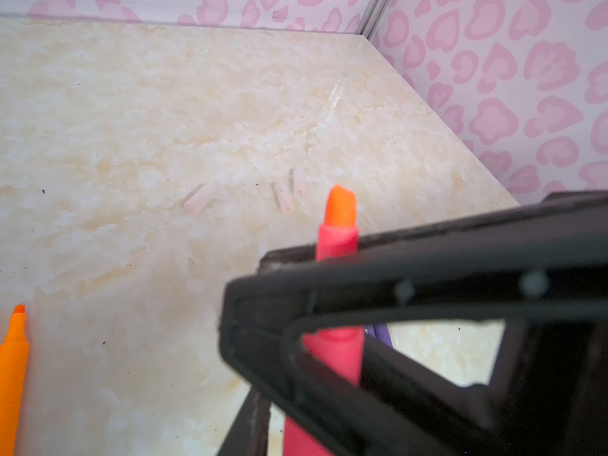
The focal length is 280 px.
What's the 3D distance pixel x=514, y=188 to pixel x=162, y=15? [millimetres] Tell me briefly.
The actual distance between pixel x=514, y=188 and pixel x=162, y=15 is close to 738 millimetres.
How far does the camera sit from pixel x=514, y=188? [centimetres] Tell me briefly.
The distance between the lens and pixel x=514, y=188 is 60.4 centimetres.
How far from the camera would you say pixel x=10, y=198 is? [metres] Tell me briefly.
Pixel x=10, y=198 has a depth from the camera of 0.234 metres.
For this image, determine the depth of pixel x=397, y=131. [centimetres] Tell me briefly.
The estimated depth of pixel x=397, y=131 from the camera is 52.6 centimetres.
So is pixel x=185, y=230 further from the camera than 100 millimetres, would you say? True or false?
true
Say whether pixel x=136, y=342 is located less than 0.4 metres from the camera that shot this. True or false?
true
